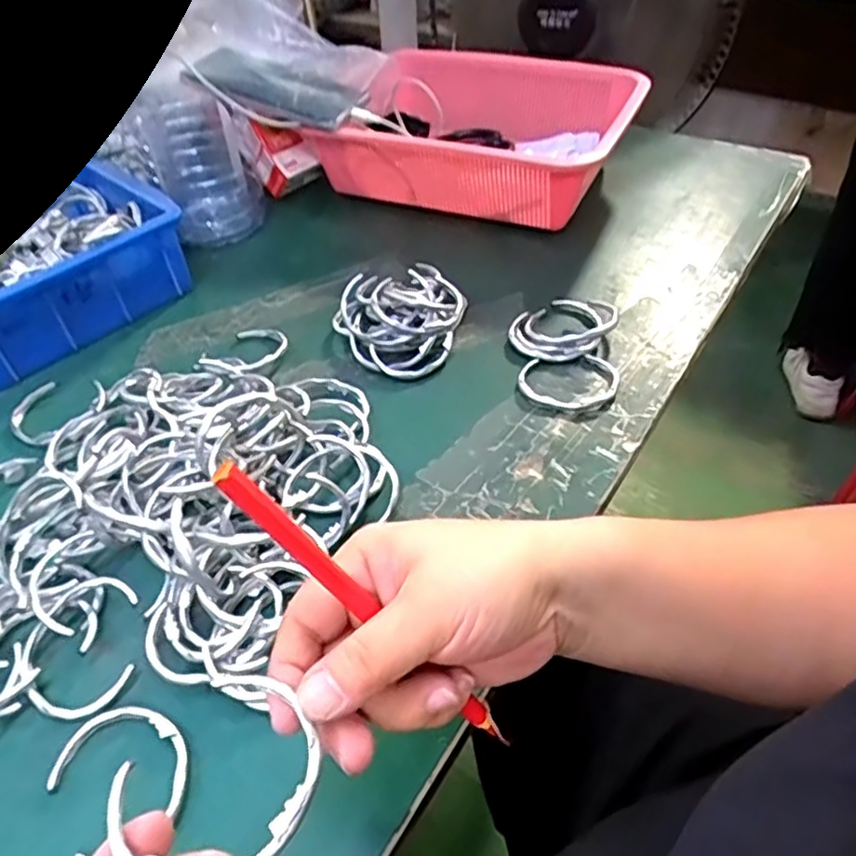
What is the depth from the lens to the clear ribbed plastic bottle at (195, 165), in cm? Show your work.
Edge pixels: (170, 84), (230, 244)
True span across the view ≈ 15.9 cm
Apparent span = sqrt((230 - 170)^2 + (244 - 84)^2) = 171 px
Focal length ≈ 670 px
Distance = focal length * true span / apparent span = 670 * 15.9 / 171 = 62.3 cm
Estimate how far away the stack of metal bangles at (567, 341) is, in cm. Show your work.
Edge pixels: (509, 326), (616, 326)
True span across the view ≈ 8.0 cm
Apparent span = 616 - 509 = 107 px
Distance = focal length * true span / apparent span = 670 * 8.0 / 107 = 50.1 cm
